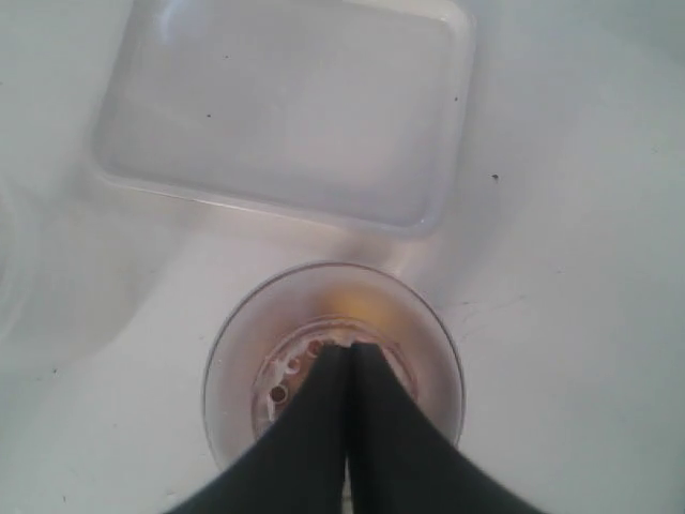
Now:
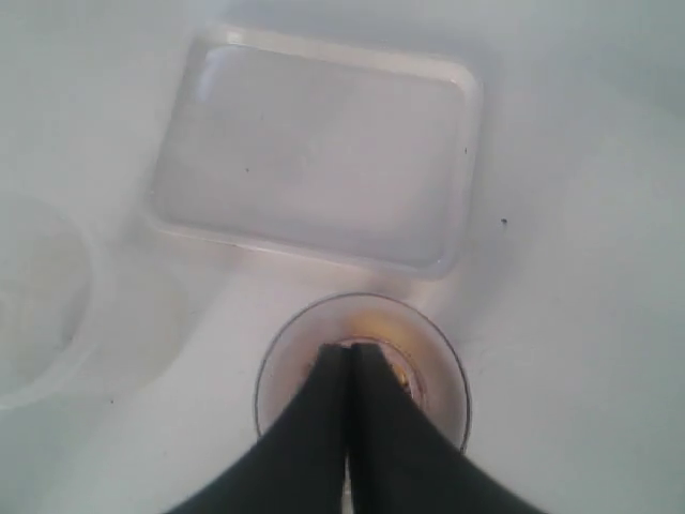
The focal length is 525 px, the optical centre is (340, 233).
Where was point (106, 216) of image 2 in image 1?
[45, 166]
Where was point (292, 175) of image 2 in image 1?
[260, 121]
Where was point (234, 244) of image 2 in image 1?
[194, 199]
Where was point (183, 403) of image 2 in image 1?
[137, 375]
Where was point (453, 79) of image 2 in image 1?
[441, 16]
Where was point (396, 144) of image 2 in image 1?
[377, 88]
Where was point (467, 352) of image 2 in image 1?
[450, 319]
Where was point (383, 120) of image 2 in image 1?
[363, 61]
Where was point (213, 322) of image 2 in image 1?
[170, 286]
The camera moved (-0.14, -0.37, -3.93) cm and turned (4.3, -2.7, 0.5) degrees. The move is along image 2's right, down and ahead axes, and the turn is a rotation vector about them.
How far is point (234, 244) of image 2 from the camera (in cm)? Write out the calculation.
Match in image 1: (194, 199)
Lens distortion: small
With the camera's turn undone = (194, 199) rotated by (-4.3, 2.7, -0.5) degrees = (220, 240)
Disparity in x = 220 − 234 = -14 px
Pixels from centre = 220 − 340 = -120 px
Depth = (focal length × move right − pixels from centre × move ahead) ÷ disparity = (525 × (-0.14) − (-120) × (-3.93)) ÷ (-14) = (-73.5 − 471.6) ÷ (-14) = -545.1 ÷ (-14) = 38.9 cm
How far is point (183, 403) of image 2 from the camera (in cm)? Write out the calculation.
Match in image 1: (137, 375)
Lens distortion: small
With the camera's turn undone = (137, 375) rotated by (-4.3, 2.7, -0.5) degrees = (162, 417)
Disparity in x = 162 − 183 = -21 px
Pixels from centre = 162 − 340 = -178 px
Depth = (focal length × move right − pixels from centre × move ahead) ÷ disparity = (525 × (-0.14) − (-178) × (-3.93)) ÷ (-21) = (-73.5 − 699.54) ÷ (-21) = -773.04 ÷ (-21) = 36.8 cm
